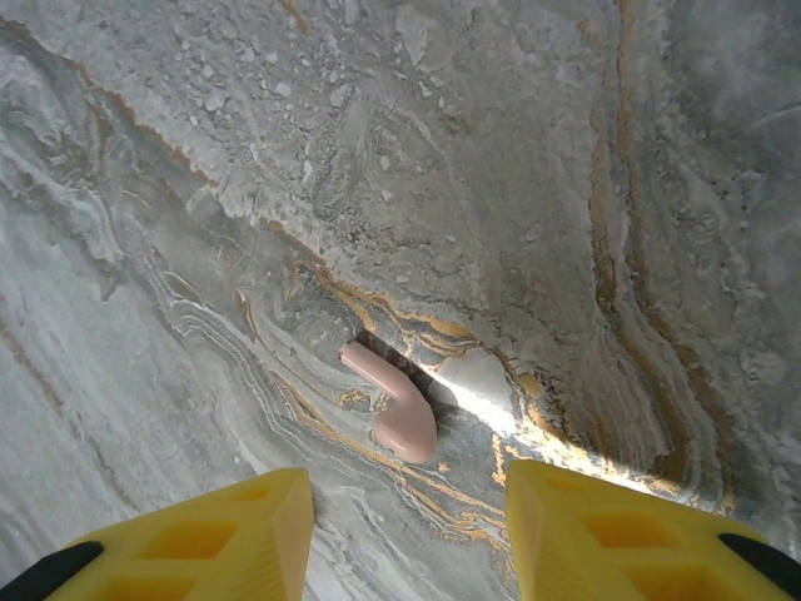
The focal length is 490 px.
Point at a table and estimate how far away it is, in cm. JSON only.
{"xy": [563, 188], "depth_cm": 9.1}
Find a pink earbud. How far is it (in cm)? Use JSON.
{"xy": [394, 407], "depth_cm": 12.0}
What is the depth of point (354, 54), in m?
0.104
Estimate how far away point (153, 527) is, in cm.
6.8
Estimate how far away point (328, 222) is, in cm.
11.8
